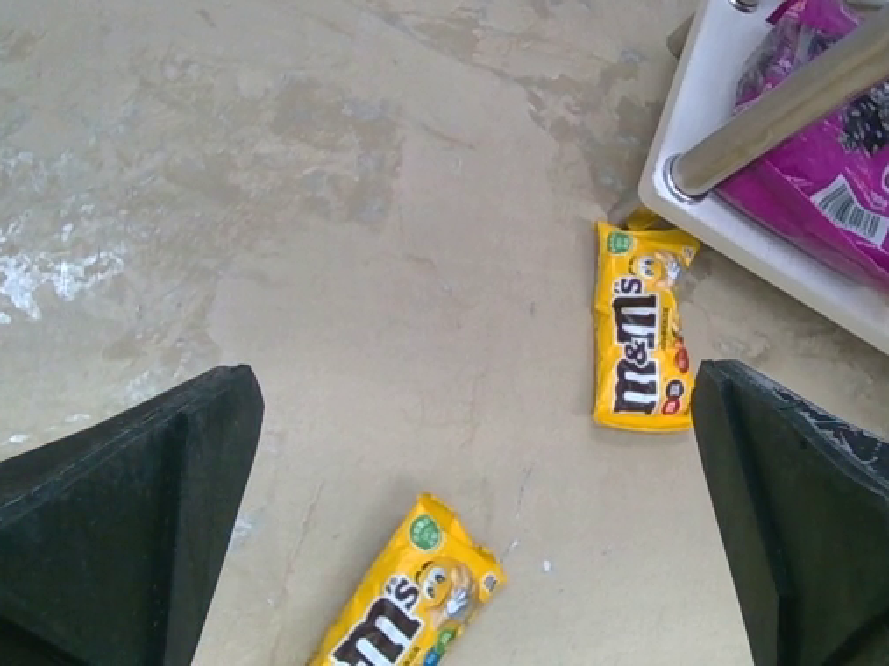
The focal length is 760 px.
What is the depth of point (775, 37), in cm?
42.3
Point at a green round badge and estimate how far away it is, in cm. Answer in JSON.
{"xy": [421, 530], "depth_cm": 34.1}
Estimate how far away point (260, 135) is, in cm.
39.6
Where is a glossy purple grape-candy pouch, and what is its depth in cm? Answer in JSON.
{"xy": [865, 188], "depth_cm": 41.0}
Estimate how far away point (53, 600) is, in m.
0.082
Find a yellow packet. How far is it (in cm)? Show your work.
Position in the image: (644, 384)
Edges: (643, 430), (648, 230)
Size in pixels = √((648 − 643)² + (430 − 230)²) = 200 px
Real size ≈ 11.5 cm
Depth = focal length × real size ÷ size in pixels = 760 × 11.5 ÷ 200 = 43.7 cm
